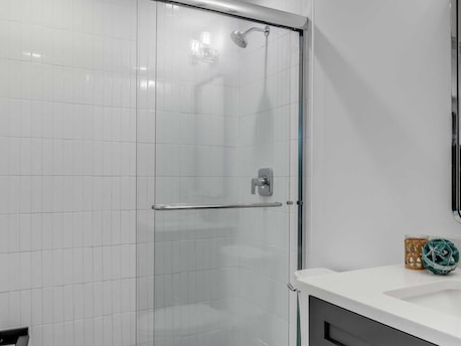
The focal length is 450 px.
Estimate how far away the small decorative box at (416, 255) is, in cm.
139.1
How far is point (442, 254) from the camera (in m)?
1.306
